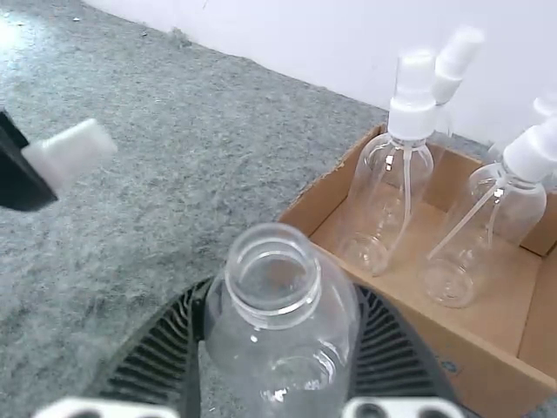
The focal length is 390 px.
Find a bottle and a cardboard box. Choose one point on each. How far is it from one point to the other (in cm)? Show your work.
Bottle: at (283, 313), depth ≈ 10.7 cm
Cardboard box: at (515, 309), depth ≈ 26.7 cm
Difference across the image ≈ 16.1 cm
Depth difference = 26.7 - 10.7 = 16.0 cm
Total distance = √(difference across the image² + depth difference²) = √(16.1² + 16.0²) = 22.7 cm
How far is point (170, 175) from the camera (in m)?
0.33
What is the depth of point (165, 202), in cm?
30.6
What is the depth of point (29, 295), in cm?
23.6
